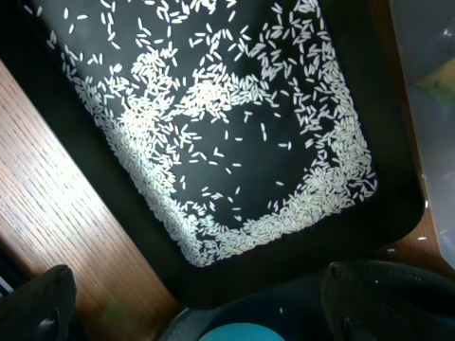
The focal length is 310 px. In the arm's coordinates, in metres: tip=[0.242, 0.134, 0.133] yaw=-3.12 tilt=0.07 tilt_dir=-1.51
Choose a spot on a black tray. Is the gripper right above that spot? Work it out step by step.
Black tray: at (374, 223)
Spot straight below the gripper: (200, 146)
Gap right in the picture ≈ 0.129 m
Gap up in the picture ≈ -0.053 m
Picture right, in the arm's axes = (cos(yaw), sin(yaw)) = (cos(-3.12), sin(-3.12)) = (-1.000, -0.022)
Picture up, in the arm's axes = (-sin(yaw), cos(yaw)) = (0.022, -1.000)
Move = gap right × picture right + gap up × picture up = 0.129 × (-1.000, -0.022) + (-0.053) × (0.022, -1.000) = (-0.130, 0.050) m
New position = tip + move = (0.242, 0.134) + (-0.130, 0.050) = (0.112, 0.184) m
Distance to move = √((-0.130)² + 0.050²) = 0.139 m
Lined up (within 0.02 m)? 0.139 ≥ 0.02, so no
